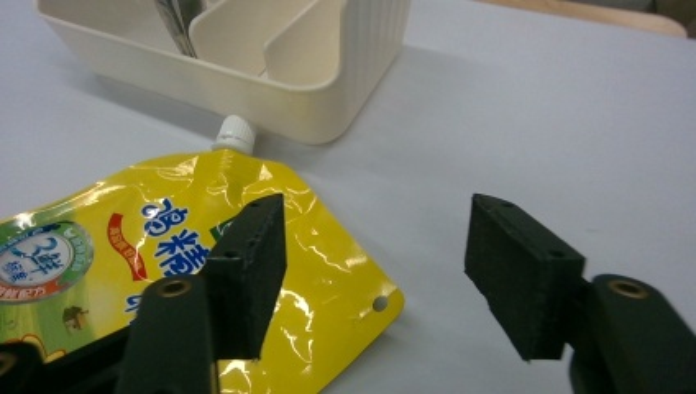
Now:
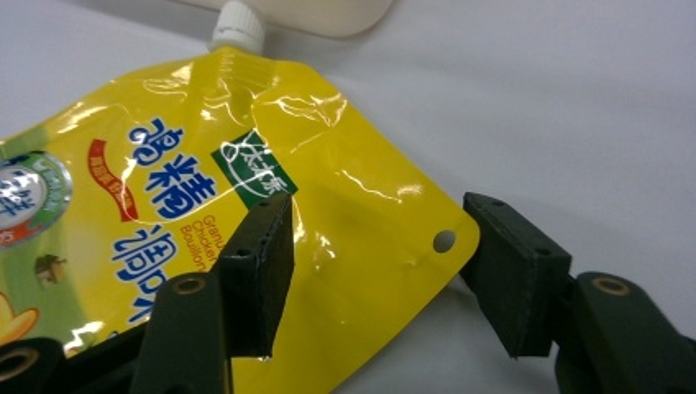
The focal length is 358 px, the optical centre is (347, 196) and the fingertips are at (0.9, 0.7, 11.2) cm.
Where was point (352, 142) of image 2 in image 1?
[319, 226]
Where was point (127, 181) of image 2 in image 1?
[139, 248]
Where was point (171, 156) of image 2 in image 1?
[177, 230]
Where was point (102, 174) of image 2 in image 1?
[118, 242]
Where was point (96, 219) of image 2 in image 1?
[112, 278]
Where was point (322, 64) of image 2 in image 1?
[297, 164]
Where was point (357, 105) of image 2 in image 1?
[323, 198]
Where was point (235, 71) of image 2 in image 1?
[232, 168]
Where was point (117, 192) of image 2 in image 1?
[130, 257]
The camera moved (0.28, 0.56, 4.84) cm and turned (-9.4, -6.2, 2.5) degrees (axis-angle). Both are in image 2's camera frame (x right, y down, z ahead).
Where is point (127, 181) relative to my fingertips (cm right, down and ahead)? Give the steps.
Same point in image 1: (139, 248)
Lens distortion: small
Corrected for the turn = (139, 248) rotated by (9.4, 6.2, -2.5) degrees = (191, 195)
Shift in x = 191 - 127 = 64 px
Pixels from centre = 191 - 347 = -156 px
Depth = (focal length * move right - pixels from centre * move ahead) / shift = (358 * 0.28 - (-156) * 4.84) / 64 = (100.24 - (-755.04)) / 64 = 855.28 / 64 = 13.4 cm
Right of the camera = (x - centre x) * depth / focal length = (127 - 347) * 13.4 / 358 = -8.2 cm
Down from the camera = (y - centre y) * depth / focal length = (181 - 196) * 13.4 / 358 = -0.6 cm
Offset = (right, down, depth) - fingertips = (-8.2, -0.6, 13.4) - (0.9, 0.7, 11.2) = (-9.1, -1.3, 2.2) cm
Between the fingers? no
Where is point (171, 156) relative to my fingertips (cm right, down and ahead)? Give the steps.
Same point in image 1: (177, 230)
Lens distortion: small
Corrected for the turn = (177, 230) rotated by (9.4, 6.2, -2.5) degrees = (223, 177)
Shift in x = 223 - 171 = 52 px
Pixels from centre = 223 - 347 = -124 px
Depth = (focal length * move right - pixels from centre * move ahead) / shift = (358 * 0.28 - (-124) * 4.84) / 52 = (100.24 - (-600.16)) / 52 = 700.4 / 52 = 13.5 cm
Right of the camera = (x - centre x) * depth / focal length = (171 - 347) * 13.5 / 358 = -6.6 cm
Down from the camera = (y - centre y) * depth / focal length = (156 - 196) * 13.5 / 358 = -1.5 cm
Offset = (right, down, depth) - fingertips = (-6.6, -1.5, 13.5) - (0.9, 0.7, 11.2) = (-7.5, -2.2, 2.3) cm
Between the fingers? no
